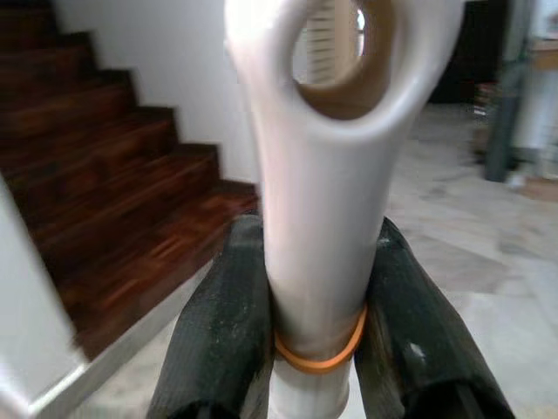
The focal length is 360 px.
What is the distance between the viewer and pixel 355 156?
0.062 m

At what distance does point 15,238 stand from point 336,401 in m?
0.924

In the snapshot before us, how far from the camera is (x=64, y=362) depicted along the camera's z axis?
0.886 meters

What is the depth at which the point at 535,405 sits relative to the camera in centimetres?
83.6

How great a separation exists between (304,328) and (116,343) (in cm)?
109.3

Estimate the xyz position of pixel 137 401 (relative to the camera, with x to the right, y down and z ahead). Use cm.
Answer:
(-37.7, 50.5, 92.4)

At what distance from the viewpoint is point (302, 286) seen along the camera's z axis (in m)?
0.061

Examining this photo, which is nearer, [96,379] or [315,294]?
[315,294]

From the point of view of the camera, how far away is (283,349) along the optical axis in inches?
2.81

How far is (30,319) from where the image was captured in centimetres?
81.7

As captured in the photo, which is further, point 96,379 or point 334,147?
point 96,379

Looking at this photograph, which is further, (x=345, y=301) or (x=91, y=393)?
(x=91, y=393)

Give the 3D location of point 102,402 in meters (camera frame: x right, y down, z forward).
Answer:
(-0.472, 0.513, 0.931)

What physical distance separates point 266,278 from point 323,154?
0.025 meters

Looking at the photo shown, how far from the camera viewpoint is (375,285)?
6.8 cm

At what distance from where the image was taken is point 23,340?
81.2 centimetres

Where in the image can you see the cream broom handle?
[318, 201]

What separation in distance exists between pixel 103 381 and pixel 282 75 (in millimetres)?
1149
